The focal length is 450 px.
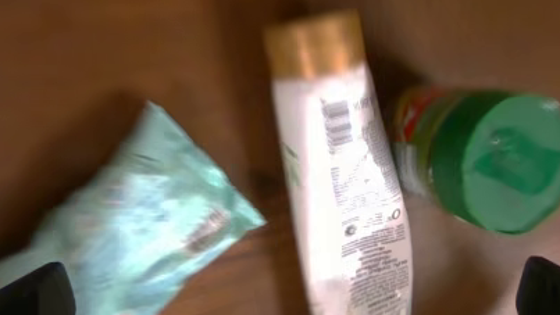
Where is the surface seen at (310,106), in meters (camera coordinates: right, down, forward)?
(0.014, -0.024, 0.207)

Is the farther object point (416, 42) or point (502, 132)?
point (416, 42)

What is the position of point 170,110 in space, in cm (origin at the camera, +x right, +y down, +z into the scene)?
(-5.6, -2.4, 23.3)

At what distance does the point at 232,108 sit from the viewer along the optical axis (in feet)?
0.793

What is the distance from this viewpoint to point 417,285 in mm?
299

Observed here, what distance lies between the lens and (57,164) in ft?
0.730

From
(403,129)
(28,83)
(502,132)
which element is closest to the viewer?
(502,132)

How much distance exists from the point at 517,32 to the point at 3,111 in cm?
30.0

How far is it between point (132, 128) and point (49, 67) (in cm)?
4.7

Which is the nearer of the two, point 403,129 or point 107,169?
point 107,169

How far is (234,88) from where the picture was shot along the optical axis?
0.786 feet

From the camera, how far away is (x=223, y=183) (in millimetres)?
234

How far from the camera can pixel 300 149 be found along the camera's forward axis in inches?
8.55

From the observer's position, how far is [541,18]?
28.9 centimetres

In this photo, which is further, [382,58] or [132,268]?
[382,58]

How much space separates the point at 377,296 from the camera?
0.828ft

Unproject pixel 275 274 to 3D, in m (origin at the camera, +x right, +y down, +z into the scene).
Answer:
(-0.002, 0.067, 0.268)

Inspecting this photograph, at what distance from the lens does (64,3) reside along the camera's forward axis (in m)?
0.209

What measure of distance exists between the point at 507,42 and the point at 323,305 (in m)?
0.203

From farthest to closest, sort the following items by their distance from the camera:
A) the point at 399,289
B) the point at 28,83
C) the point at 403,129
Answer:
the point at 399,289 → the point at 403,129 → the point at 28,83

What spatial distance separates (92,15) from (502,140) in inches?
7.76

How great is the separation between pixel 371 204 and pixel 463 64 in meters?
0.117

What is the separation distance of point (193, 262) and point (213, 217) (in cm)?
2.4
